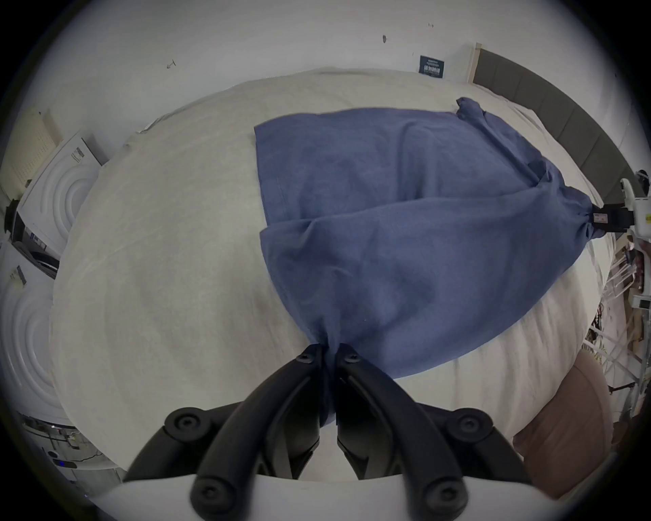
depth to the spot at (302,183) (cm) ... 18.2
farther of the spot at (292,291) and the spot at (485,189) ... spot at (485,189)
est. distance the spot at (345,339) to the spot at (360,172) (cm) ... 16.0
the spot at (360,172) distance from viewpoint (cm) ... 18.7
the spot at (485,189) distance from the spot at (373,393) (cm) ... 26.4
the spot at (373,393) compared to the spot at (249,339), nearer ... spot at (373,393)
